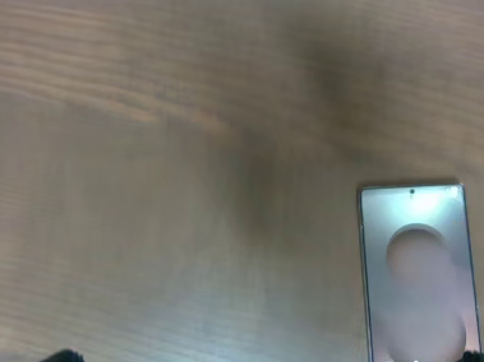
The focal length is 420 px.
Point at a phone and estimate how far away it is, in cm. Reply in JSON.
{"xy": [416, 254], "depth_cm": 29.2}
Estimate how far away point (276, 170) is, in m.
0.309
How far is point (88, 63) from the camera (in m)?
0.320
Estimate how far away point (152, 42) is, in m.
0.322
